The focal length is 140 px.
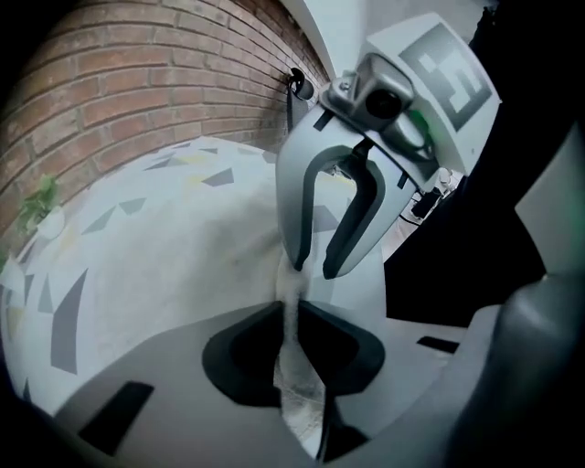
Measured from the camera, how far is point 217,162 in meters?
0.276

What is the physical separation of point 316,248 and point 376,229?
0.080 meters

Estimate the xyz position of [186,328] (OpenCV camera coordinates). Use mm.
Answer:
(-82, 76, 82)

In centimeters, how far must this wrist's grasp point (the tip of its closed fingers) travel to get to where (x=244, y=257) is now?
6.9

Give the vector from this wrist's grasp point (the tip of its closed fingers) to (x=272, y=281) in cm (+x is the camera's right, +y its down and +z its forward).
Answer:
(-2.4, -0.7, 2.1)

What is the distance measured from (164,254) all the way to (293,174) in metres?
0.152

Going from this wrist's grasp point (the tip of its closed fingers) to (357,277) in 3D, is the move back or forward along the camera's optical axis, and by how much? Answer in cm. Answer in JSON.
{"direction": "forward", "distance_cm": 4.6}

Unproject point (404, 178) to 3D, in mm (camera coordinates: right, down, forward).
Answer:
(102, -49, 96)

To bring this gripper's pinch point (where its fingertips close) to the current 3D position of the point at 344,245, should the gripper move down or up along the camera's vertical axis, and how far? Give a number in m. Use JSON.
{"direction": "up", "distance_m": 0.044}

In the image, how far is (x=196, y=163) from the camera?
257 millimetres

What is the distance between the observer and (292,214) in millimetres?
106

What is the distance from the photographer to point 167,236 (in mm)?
130

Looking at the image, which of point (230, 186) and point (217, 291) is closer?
point (217, 291)

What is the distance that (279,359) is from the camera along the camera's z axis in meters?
0.072

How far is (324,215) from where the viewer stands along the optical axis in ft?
0.743

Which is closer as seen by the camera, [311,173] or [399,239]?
[311,173]

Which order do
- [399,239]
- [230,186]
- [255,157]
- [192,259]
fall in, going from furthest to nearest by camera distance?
[399,239]
[255,157]
[230,186]
[192,259]

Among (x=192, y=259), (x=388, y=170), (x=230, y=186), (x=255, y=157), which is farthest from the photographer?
(x=255, y=157)

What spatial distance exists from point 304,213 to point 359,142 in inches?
2.90

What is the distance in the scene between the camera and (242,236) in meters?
0.158

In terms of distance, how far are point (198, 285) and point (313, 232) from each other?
5.98 inches

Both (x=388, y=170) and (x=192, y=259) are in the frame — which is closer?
(x=388, y=170)

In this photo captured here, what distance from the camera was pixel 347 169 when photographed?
116mm

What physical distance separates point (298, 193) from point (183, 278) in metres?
0.130

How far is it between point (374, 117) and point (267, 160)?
0.315m

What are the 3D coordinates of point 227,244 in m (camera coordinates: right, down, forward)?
(-0.069, 0.012, 0.146)

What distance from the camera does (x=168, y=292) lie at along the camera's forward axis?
3.75 inches
